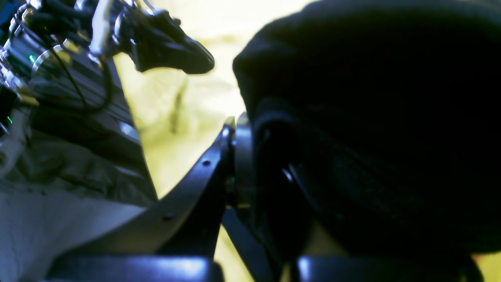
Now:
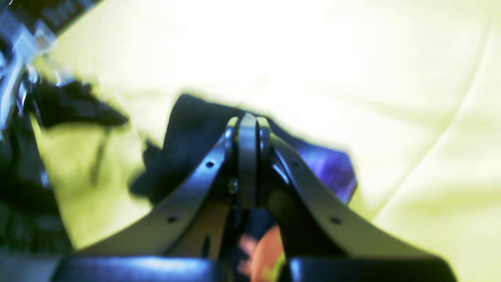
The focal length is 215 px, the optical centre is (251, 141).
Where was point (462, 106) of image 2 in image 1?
out of view
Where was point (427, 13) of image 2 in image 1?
out of view
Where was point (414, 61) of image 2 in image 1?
out of view
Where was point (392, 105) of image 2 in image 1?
out of view
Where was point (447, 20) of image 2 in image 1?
out of view
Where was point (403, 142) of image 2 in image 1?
out of view
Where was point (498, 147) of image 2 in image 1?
out of view
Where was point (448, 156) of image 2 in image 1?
out of view
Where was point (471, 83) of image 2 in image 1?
out of view
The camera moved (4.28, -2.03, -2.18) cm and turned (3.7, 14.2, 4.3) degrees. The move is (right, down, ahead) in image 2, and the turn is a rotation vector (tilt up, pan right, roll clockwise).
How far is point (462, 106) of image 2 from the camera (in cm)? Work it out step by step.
Same point in image 1: out of view, so can't triangulate
Estimated depth ≈ 22.9 cm
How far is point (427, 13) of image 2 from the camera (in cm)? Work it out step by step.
Same point in image 1: out of view, so can't triangulate
Estimated depth ≈ 29.2 cm
